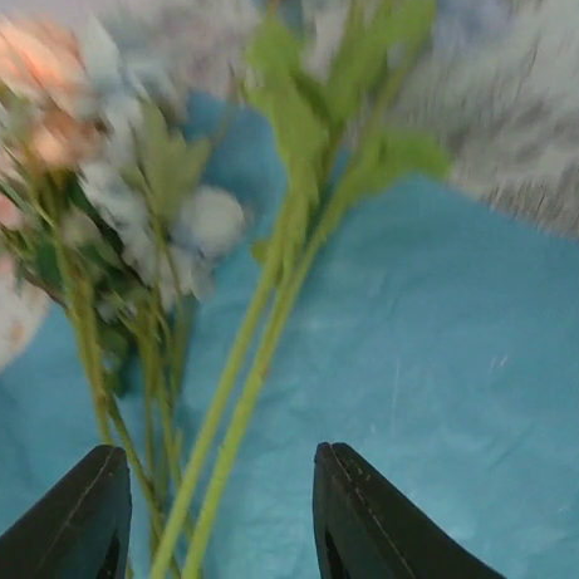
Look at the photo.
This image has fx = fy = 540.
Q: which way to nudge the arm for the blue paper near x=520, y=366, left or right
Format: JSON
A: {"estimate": "right"}
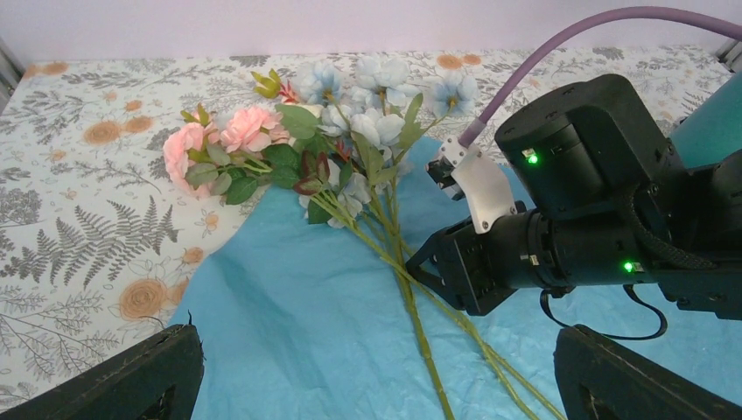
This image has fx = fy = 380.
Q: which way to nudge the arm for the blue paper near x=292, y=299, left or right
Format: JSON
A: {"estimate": "left"}
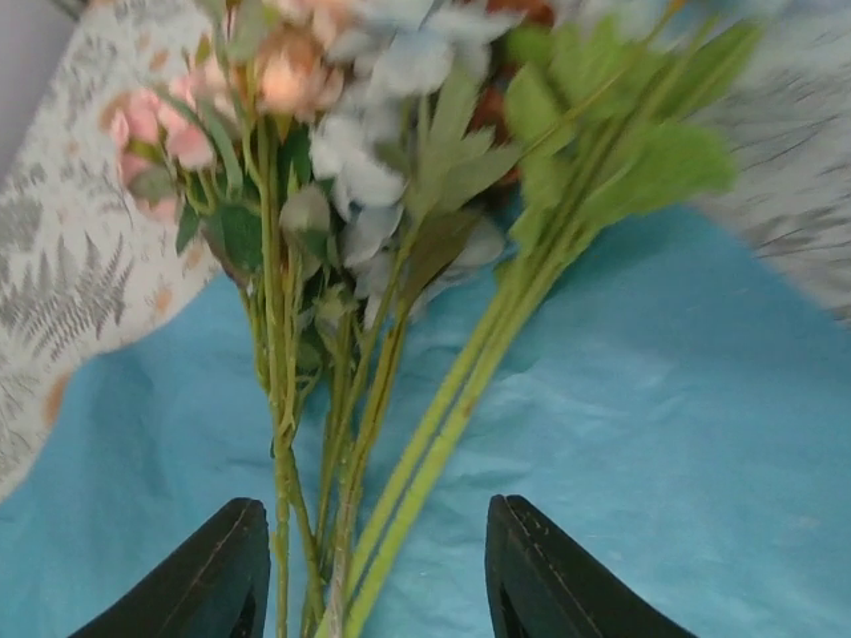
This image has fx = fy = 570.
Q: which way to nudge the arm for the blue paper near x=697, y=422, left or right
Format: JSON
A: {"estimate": "right"}
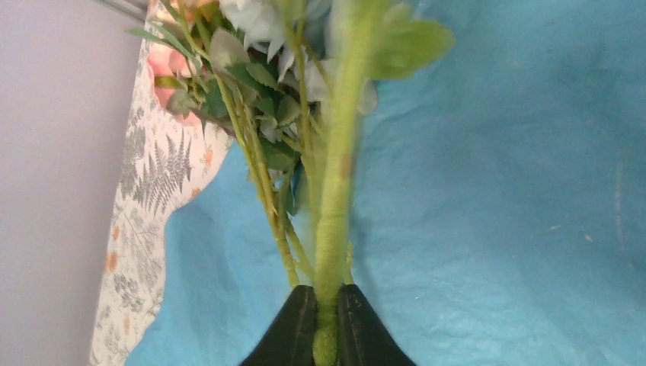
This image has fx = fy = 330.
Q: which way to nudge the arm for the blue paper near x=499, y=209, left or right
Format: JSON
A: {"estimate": "right"}
